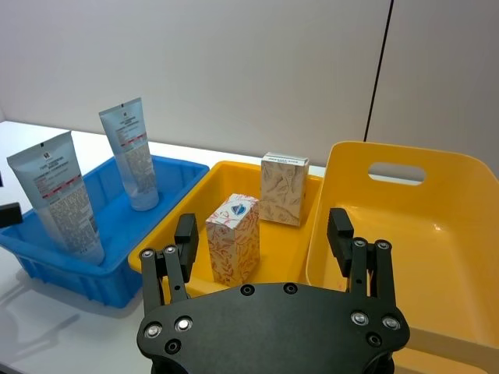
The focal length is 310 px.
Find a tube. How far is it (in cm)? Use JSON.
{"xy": [122, 121], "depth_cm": 43.4}
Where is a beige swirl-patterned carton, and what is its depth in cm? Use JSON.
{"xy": [232, 227], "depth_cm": 31.7}
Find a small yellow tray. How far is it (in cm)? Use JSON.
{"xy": [283, 241], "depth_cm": 44.4}
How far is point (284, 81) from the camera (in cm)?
57.6
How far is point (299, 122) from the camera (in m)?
0.610
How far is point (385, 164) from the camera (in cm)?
59.8
